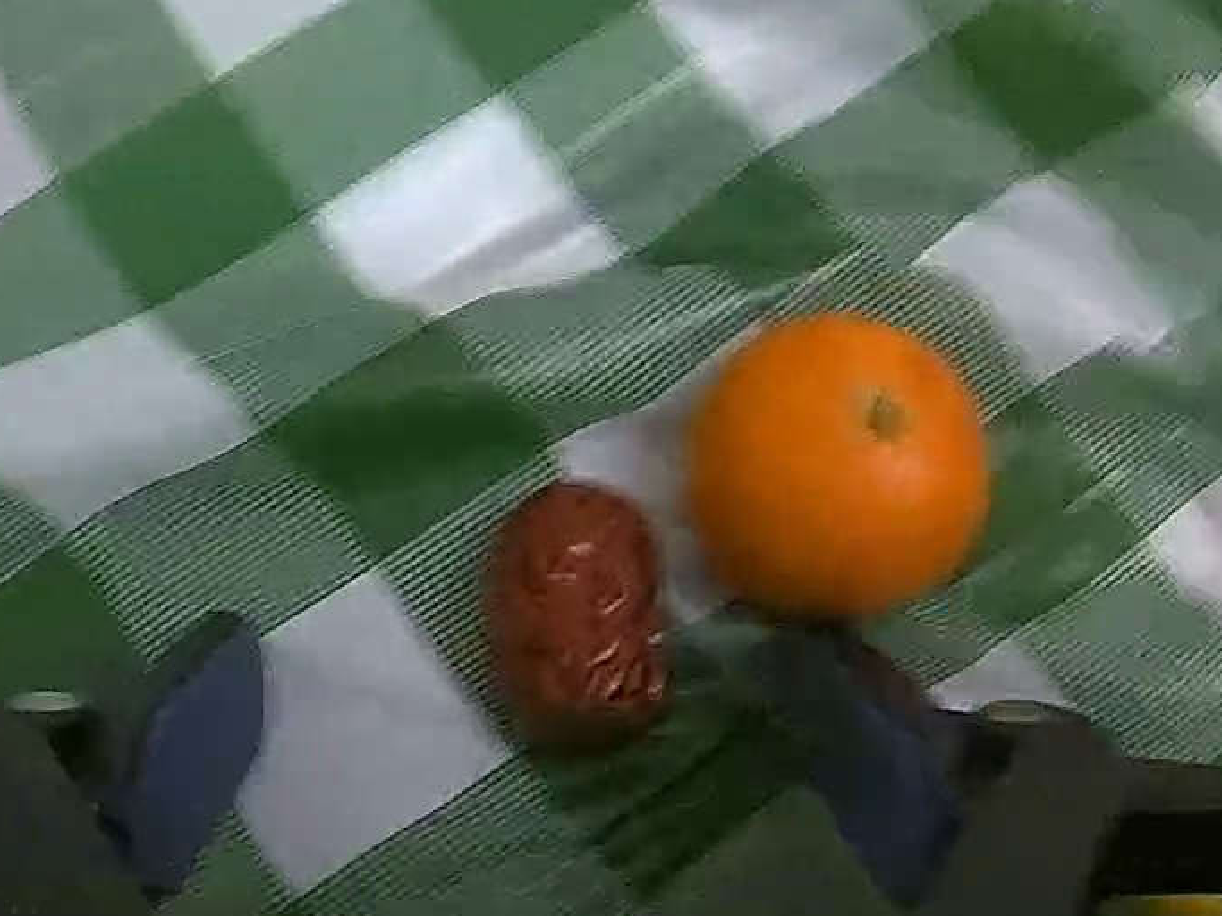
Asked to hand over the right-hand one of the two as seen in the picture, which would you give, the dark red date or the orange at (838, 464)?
the orange

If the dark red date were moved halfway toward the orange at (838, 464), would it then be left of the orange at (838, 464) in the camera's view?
yes

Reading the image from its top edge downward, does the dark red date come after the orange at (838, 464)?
yes

